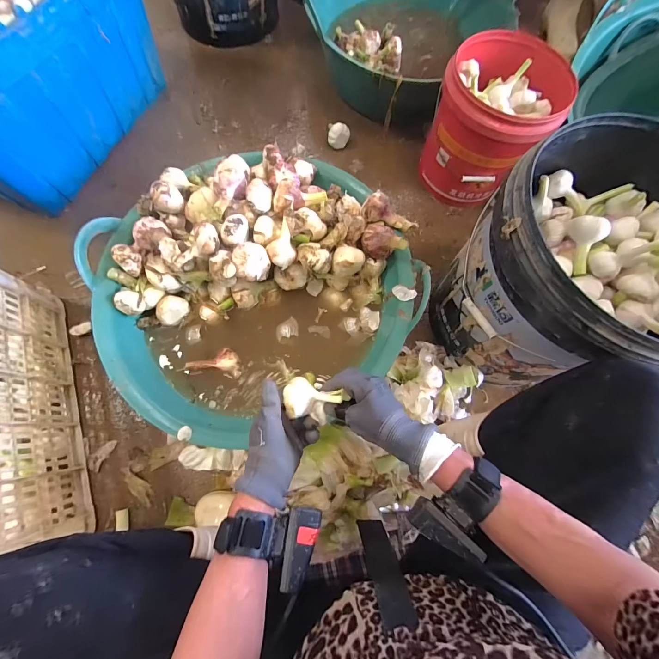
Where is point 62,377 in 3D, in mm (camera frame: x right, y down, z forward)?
(-528, 95, 616)

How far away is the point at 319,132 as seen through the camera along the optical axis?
2.960ft

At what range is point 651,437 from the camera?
295mm

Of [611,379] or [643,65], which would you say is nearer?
[611,379]

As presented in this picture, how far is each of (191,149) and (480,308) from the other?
2.785 feet

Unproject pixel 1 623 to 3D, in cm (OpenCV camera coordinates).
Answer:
(-24.7, 22.1, 23.5)

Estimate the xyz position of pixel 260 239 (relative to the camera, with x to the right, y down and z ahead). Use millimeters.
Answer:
(-117, -152, 526)

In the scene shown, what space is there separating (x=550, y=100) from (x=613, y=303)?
18.90 inches

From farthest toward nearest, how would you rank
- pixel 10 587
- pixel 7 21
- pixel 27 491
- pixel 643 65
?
1. pixel 643 65
2. pixel 7 21
3. pixel 27 491
4. pixel 10 587

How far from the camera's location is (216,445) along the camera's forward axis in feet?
1.61

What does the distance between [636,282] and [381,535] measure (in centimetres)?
52.5

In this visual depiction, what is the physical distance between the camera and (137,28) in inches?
29.59

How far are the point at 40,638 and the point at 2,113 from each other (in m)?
0.80

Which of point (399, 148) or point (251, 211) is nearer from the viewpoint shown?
point (251, 211)

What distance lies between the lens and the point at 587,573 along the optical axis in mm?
237

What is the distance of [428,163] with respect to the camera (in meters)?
0.81

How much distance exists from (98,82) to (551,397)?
3.460 ft

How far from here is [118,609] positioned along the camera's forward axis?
26.5cm

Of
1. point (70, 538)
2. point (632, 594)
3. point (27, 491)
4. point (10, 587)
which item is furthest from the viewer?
point (27, 491)

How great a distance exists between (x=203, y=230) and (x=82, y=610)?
447 millimetres

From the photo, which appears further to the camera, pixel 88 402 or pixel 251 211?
pixel 88 402

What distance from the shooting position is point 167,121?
34.27 inches

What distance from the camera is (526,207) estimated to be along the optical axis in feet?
1.25
